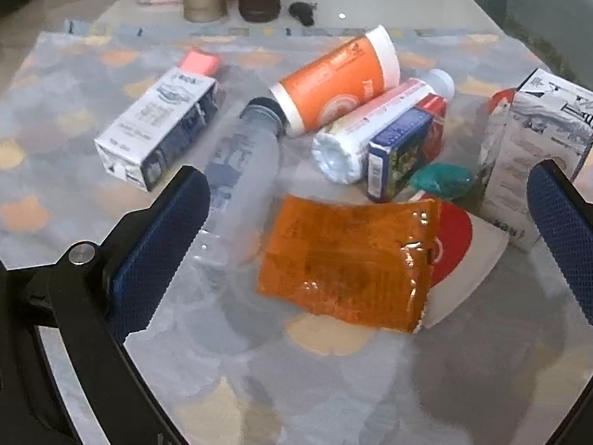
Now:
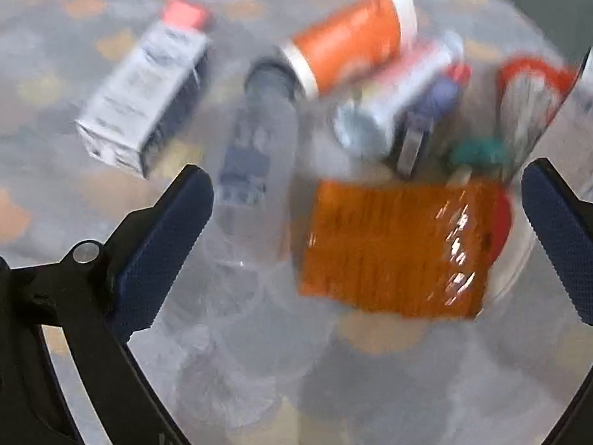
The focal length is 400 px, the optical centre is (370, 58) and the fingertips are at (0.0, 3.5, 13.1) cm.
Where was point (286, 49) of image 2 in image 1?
[274, 88]
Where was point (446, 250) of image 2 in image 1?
[390, 264]
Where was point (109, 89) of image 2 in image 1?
[124, 118]
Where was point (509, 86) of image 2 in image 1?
[491, 116]
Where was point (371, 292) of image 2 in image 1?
[318, 297]
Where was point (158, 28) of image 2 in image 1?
[173, 72]
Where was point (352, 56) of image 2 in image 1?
[336, 93]
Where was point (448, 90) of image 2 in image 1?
[415, 119]
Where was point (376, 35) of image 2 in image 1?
[358, 73]
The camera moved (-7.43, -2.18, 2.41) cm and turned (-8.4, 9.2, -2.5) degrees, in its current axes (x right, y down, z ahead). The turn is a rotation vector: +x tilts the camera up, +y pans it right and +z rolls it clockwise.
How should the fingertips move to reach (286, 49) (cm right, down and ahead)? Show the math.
Match in image 1: (274, 88)
Lens distortion: small
Without the rotation = (274, 88) rotated by (8.4, -9.2, 2.5) degrees = (203, 23)
Disparity in x = 203 − 286 = -83 px
Pixels from centre = 203 − 370 = -167 px
Depth = (focal length × move right − pixels from centre × move ahead) ÷ disparity = (400 × (-7.43) − (-167) × 2.41) ÷ (-83) = (-2972 − (-402.47)) ÷ (-83) = -2569.53 ÷ (-83) = 31.0 cm
Right of the camera = (x − centre x) × depth ÷ focal length = (286 − 370) × 31.0 ÷ 400 = -6.5 cm
Down from the camera = (y − centre y) × depth ÷ focal length = (49 − 58) × 31.0 ÷ 400 = -0.7 cm
From the fingertips = (right, down, depth) − fingertips = (-6.5, -0.7, 31.0) − (0.0, 3.5, 13.1) = (-6.5, -4.2, 17.9) cm
Between the fingers? no
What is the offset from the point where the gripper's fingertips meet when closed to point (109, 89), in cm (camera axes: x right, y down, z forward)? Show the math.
Match in image 1: (124, 118)
Lens distortion: too large to triangulate
Depth by eye ≈ 24.1 cm
Right of the camera ≈ -18.6 cm
Down from the camera ≈ 2.3 cm
From the fingertips = (right, down, depth) − fingertips = (-18.6, 2.3, 24.1) − (0.0, 3.5, 13.1) = (-18.6, -1.2, 11.0) cm
Between the fingers? no
